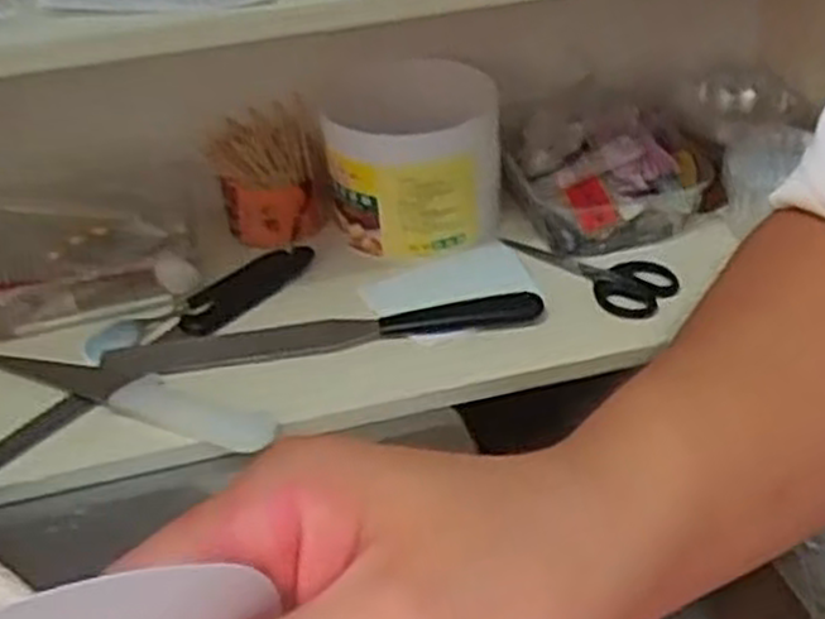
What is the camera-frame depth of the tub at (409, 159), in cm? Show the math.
Edge pixels: (409, 59), (409, 260)
Physical size across the line of sight ≈ 16.9 cm
Size in the image = 260 - 59 = 201 px
Focal length ≈ 980 px
Depth = focal length * physical size / size in the image = 980 * 16.9 / 201 = 82.4 cm
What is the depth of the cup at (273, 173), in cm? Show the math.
Edge pixels: (248, 107), (293, 244)
Physical size across the line of sight ≈ 12.4 cm
Size in the image = sqrt((293 - 248)^2 + (244 - 107)^2) = 144 px
Depth = focal length * physical size / size in the image = 980 * 12.4 / 144 = 84.4 cm
